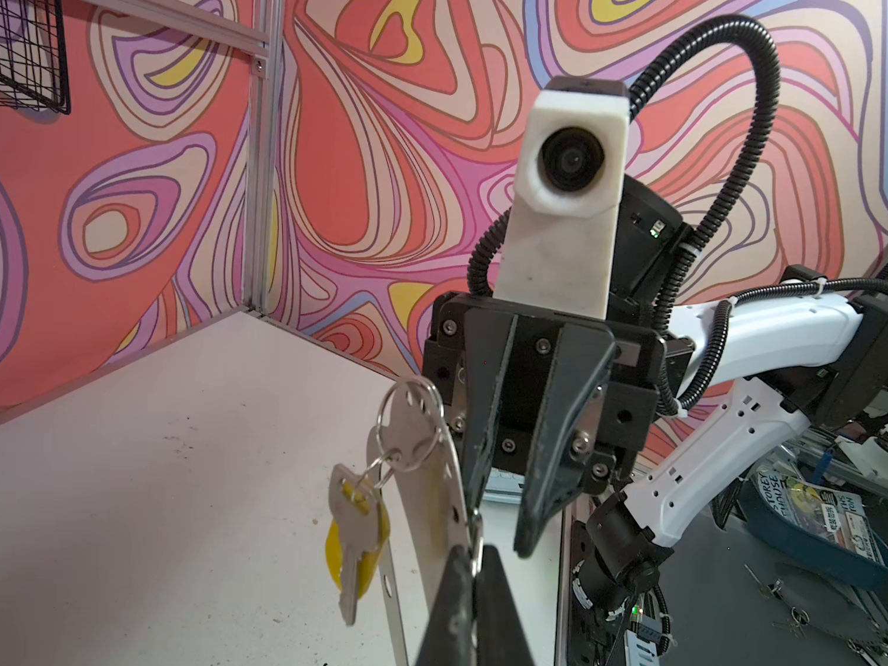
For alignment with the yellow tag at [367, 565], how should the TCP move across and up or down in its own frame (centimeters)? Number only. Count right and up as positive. (-3.6, -4.0)
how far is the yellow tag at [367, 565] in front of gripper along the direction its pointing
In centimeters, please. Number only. 3.2
